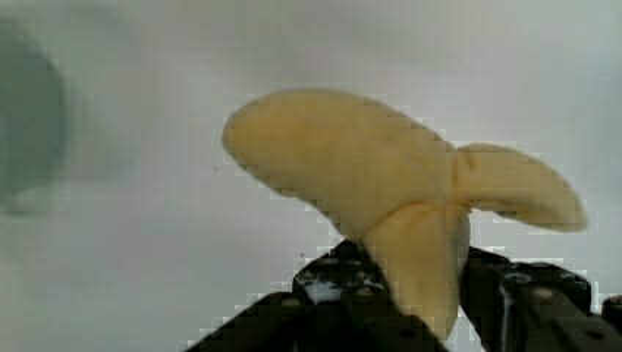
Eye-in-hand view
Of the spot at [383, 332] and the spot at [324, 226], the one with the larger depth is the spot at [324, 226].
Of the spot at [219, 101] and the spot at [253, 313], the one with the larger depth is the spot at [219, 101].
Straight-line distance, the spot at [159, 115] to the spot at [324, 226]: 13.5 cm.
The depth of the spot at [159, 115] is 30.5 cm.
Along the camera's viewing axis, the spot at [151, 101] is 30.4 cm out.
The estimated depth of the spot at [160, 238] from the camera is 30.7 cm.
